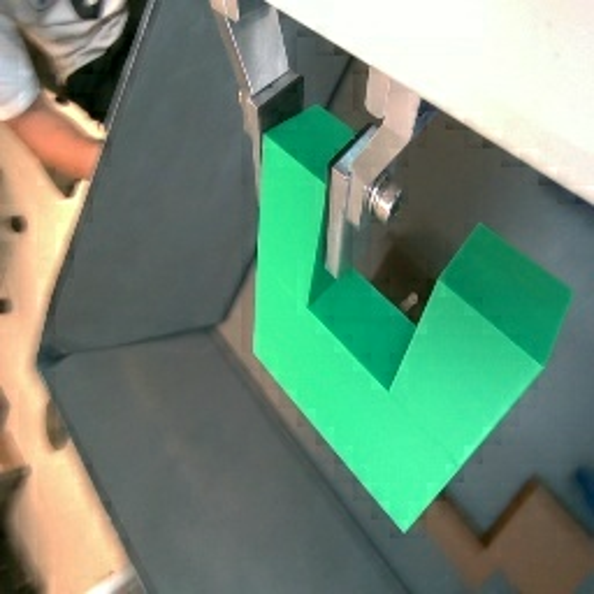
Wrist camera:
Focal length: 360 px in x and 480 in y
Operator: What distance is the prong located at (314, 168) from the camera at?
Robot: 0.121 m.
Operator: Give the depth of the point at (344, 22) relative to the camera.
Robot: 0.080 m.
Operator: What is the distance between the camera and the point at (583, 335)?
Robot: 0.338 m.
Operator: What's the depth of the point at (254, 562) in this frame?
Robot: 0.405 m.
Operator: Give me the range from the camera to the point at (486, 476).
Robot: 0.373 m.
